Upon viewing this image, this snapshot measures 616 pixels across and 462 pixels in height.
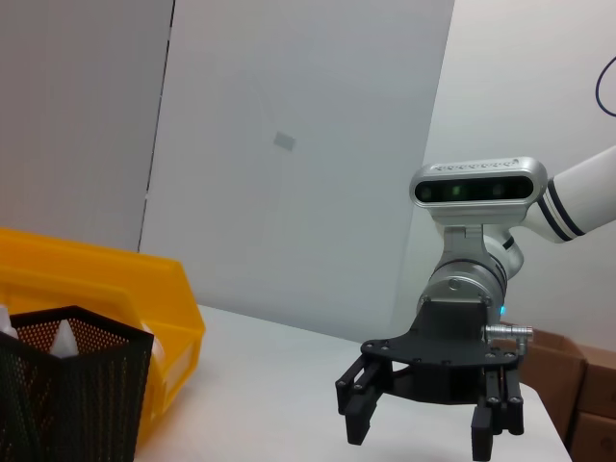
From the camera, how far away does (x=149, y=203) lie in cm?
90.1

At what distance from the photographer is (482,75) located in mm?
2406

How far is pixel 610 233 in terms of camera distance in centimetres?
250.7

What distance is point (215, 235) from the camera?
891 mm

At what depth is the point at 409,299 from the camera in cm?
272.5

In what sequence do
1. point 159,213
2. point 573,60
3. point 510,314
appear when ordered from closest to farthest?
point 159,213 → point 573,60 → point 510,314

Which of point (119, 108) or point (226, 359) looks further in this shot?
point (119, 108)

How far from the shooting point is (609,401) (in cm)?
218.5

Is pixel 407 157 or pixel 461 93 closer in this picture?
pixel 407 157

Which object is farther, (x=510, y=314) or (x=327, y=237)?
(x=510, y=314)

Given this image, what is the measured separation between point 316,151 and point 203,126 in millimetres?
173

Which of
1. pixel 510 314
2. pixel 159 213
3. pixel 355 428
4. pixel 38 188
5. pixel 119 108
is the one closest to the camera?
pixel 355 428

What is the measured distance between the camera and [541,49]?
2355mm

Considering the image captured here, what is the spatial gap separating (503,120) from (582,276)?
76.5 cm

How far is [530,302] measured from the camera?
2613 millimetres

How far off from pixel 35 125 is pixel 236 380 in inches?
13.57

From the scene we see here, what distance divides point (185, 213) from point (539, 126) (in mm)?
1922

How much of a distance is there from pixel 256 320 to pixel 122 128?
0.324 metres

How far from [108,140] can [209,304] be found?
0.943 ft

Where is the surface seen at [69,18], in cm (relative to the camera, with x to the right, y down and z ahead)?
(-25.4, -23.6, 64.9)

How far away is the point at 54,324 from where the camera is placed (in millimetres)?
385

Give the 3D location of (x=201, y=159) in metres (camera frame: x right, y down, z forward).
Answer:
(-0.150, -0.112, 0.881)

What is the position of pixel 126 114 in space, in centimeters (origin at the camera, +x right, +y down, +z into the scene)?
(-23.8, -16.3, 80.2)
